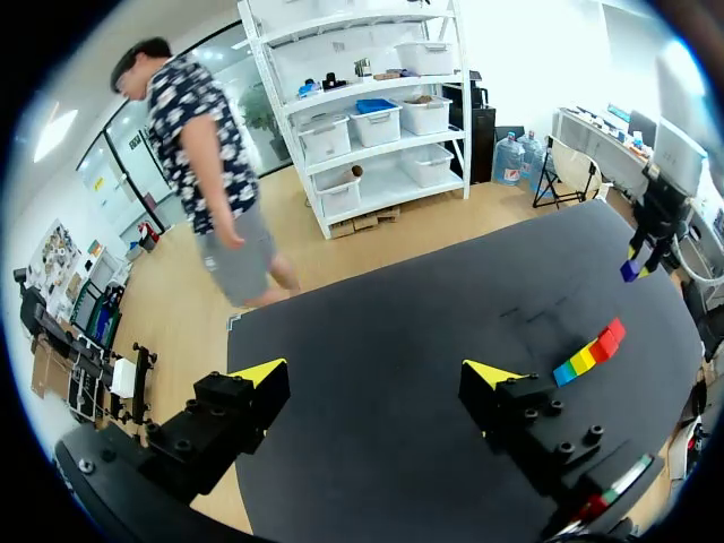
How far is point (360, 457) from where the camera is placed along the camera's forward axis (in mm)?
268

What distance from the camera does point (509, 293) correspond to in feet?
1.274

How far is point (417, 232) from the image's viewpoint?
5.095 feet

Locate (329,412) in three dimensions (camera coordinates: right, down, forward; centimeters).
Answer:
(-6.6, 20.8, 31.9)

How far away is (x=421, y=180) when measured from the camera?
154.4cm

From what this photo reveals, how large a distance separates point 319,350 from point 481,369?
33.8 centimetres

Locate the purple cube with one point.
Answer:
(630, 270)

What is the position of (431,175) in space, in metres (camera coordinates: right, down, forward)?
(0.411, -0.703, 1.525)

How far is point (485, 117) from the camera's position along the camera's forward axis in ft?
4.307

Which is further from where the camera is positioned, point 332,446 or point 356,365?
point 356,365

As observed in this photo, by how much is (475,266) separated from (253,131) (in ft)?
9.507

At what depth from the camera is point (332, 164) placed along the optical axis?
1.263 m

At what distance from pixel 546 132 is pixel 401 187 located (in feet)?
6.199

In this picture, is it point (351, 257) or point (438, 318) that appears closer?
point (438, 318)

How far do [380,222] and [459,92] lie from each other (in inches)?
43.82

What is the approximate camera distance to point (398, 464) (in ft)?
0.834

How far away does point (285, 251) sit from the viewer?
65.10 inches

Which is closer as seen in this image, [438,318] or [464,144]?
[438,318]
